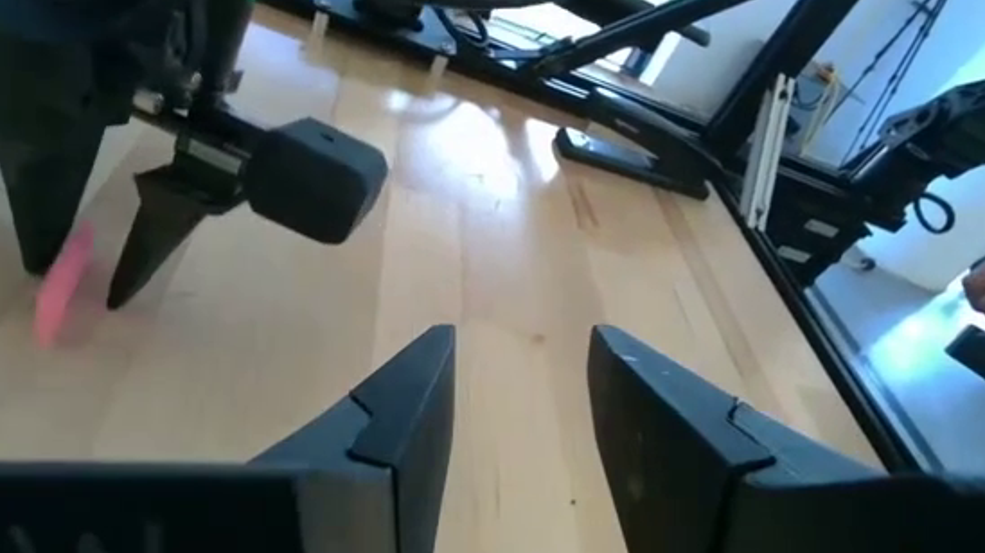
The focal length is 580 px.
left or right of the gripper, the pink eraser?
(1) right
(2) left
2
Along the approach direction, how far must the gripper still advance to reach the pink eraser?
(1) 11.6 centimeters
(2) 5.9 centimeters
1
